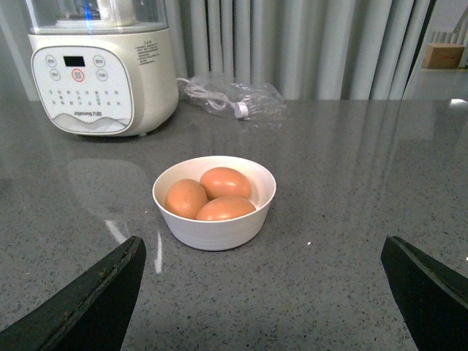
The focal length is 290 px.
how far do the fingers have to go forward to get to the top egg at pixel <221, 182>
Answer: Approx. 18.1 cm.
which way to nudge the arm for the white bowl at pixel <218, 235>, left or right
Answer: Left.
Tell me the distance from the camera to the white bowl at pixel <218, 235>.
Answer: Approx. 24.8 cm.
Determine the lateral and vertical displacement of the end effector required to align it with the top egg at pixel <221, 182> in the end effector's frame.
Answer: Left: 2.2 cm / down: 8.3 cm.
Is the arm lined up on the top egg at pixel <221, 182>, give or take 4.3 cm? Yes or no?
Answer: No.
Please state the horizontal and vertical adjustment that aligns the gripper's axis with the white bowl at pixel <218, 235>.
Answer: Left: 2.2 cm / down: 9.6 cm.
